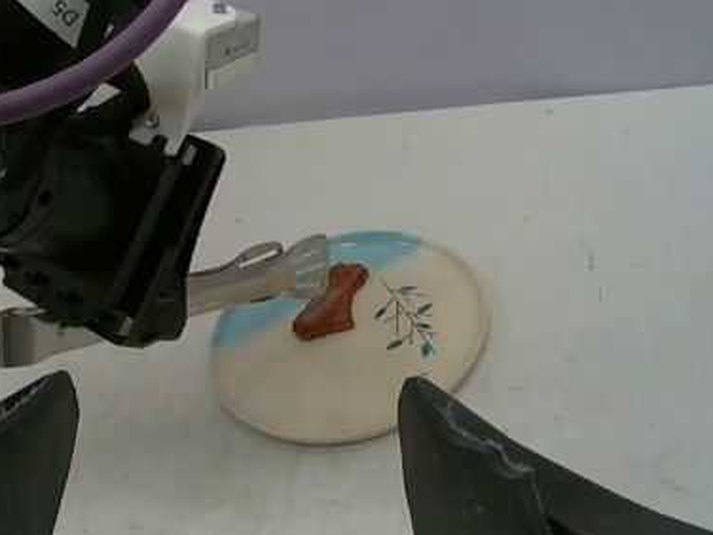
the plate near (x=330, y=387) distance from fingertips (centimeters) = 37.1
